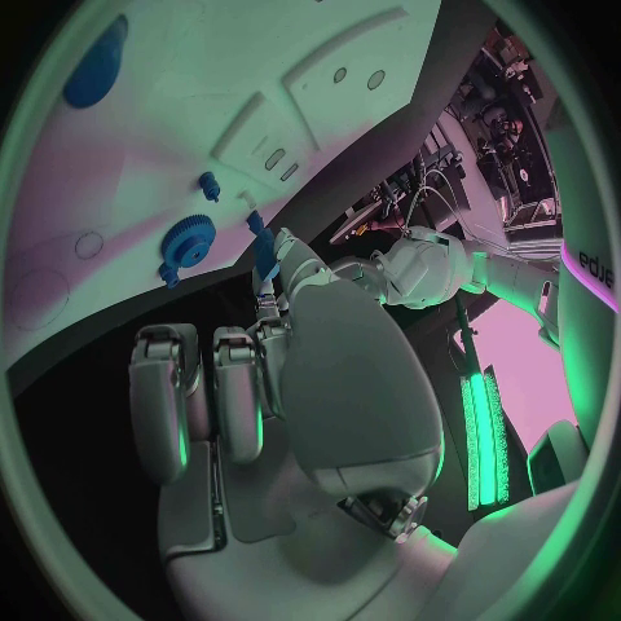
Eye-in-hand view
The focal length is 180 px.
Point (x=228, y=272) lies at roughly 14.9in from the camera.
The distance from point (x=313, y=205) to point (x=315, y=152) is 7.4in.
Seen from the camera, point (x=179, y=289) lies at a depth of 10.1in.
